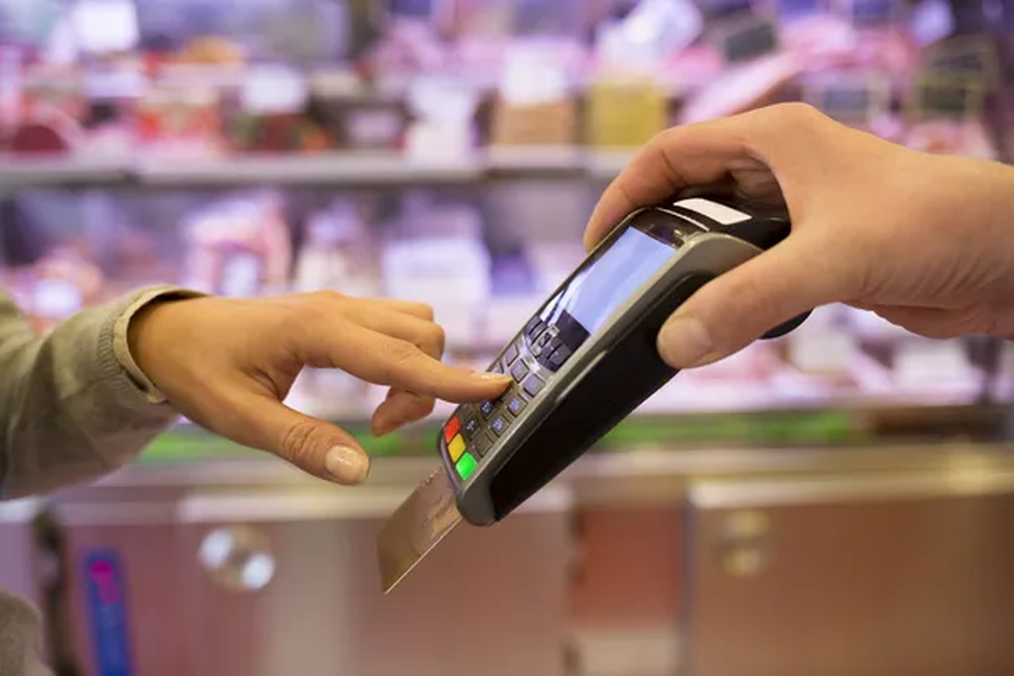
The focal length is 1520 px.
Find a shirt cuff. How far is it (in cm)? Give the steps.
Pixel: (125, 333)
Edges: (134, 384), (154, 288)
Size in the image = sqrt((154 - 134)^2 + (384 - 288)^2) = 98 px
Real size: about 4.3 cm
Depth = focal length * real size / size in the image = 1520 * 4.3 / 98 = 66.7 cm
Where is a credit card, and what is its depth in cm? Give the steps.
Pixel: (416, 528)
Edges: (381, 582), (450, 479)
Size in the image = sqrt((450 - 381)^2 + (582 - 479)^2) = 124 px
Real size: about 5.2 cm
Depth = focal length * real size / size in the image = 1520 * 5.2 / 124 = 63.7 cm
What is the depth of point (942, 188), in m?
0.576
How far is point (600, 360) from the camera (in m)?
0.583
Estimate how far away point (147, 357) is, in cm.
66.7
